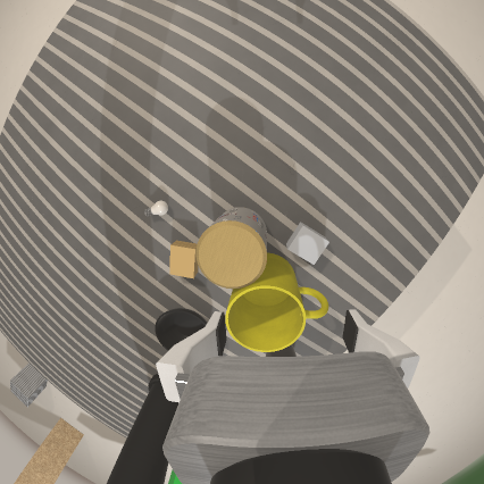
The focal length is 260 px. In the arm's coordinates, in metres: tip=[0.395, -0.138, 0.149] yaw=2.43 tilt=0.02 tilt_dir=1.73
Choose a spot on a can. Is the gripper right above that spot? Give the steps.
Can: at (233, 249)
Going straight down, the gripper lands at: (274, 239)
Gap right in the picture ≈ -0.045 m
Gap up in the picture ≈ 0.018 m (measured parallel to the ground, though from here the point appears below the landing spot)
Picture right, in the arm's axes = (cos(yaw), sin(yaw)) = (cos(2.43), sin(2.43)) = (-0.757, 0.653)
Picture up, in the arm's axes = (-sin(yaw), cos(yaw)) = (-0.653, -0.757)
Move = gap right × picture right + gap up × picture up = -0.045 × (-0.757, 0.653) + 0.018 × (-0.653, -0.757) = (0.022, -0.043) m
Goal = tip + move = (0.395, -0.138) + (0.022, -0.043) = (0.417, -0.181) m
Distance to move = √(0.022² + (-0.043)²) = 0.048 m
Lined up (within 0.02 m)? 0.048 ≥ 0.02, so no
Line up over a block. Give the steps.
Block: at (307, 243)
Going straight down, the gripper lands at: (274, 239)
Gap right in the picture ≈ 0.043 m
Gap up in the picture ≈ 0.000 m
Picture right, in the arm's axes = (cos(yaw), sin(yaw)) = (cos(2.43), sin(2.43)) = (-0.757, 0.653)
Picture up, in the arm's axes = (-sin(yaw), cos(yaw)) = (-0.653, -0.757)
Move = gap right × picture right + gap up × picture up = 0.043 × (-0.757, 0.653) + 0.000 × (-0.653, -0.757) = (-0.033, 0.028) m
Goal = tip + move = (0.395, -0.138) + (-0.033, 0.028) = (0.362, -0.110) m
Distance to move = √((-0.033)² + 0.028²) = 0.043 m
Lined up to begin with (within 0.02 m)? 0.043 ≥ 0.02, so no
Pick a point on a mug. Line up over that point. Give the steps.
Mug: at (270, 309)
Going straight down, the gripper lands at: (274, 239)
Gap right in the picture ≈ -0.006 m
Gap up in the picture ≈ -0.105 m
Picture right, in the arm's axes = (cos(yaw), sin(yaw)) = (cos(2.43), sin(2.43)) = (-0.757, 0.653)
Picture up, in the arm's axes = (-sin(yaw), cos(yaw)) = (-0.653, -0.757)
Move = gap right × picture right + gap up × picture up = -0.006 × (-0.757, 0.653) + (-0.105) × (-0.653, -0.757) = (0.073, 0.076) m
Goal = tip + move = (0.395, -0.138) + (0.073, 0.076) = (0.468, -0.062) m
Distance to move = √(0.073² + 0.076²) = 0.105 m
Lined up to begin with (within 0.02 m)? 0.105 ≥ 0.02, so no
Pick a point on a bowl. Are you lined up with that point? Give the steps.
Bowl: at (177, 326)
Going straight down, the gripper lands at: (274, 239)
Gap right in the picture ≈ -0.161 m
Gap up in the picture ≈ -0.151 m
Picture right, in the arm's axes = (cos(yaw), sin(yaw)) = (cos(2.43), sin(2.43)) = (-0.757, 0.653)
Picture up, in the arm's axes = (-sin(yaw), cos(yaw)) = (-0.653, -0.757)
Move = gap right × picture right + gap up × picture up = -0.161 × (-0.757, 0.653) + (-0.151) × (-0.653, -0.757) = (0.220, 0.009) m
Goal = tip + move = (0.395, -0.138) + (0.220, 0.009) = (0.615, -0.129) m
Distance to move = √(0.220² + 0.009²) = 0.220 m
Lined up (within 0.02 m)? 0.220 ≥ 0.02, so no
